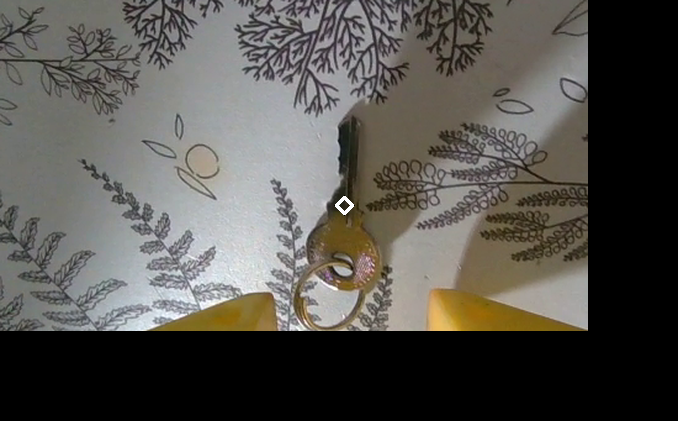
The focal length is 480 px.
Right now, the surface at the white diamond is 2.1 cm from the gripper tips.
